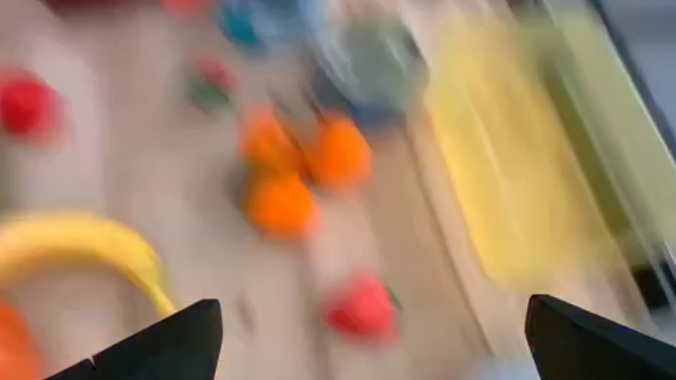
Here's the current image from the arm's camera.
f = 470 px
A gripper closing on the orange @ <280, 210> needs an opening of about 4.3 centimetres.
The vector from the banana @ <20, 240> to the orange @ <280, 210> has a length of 14.7 centimetres.
The orange @ <280, 210> is at a depth of 28.9 centimetres.
The banana @ <20, 240> sits 25.9 centimetres from the camera.
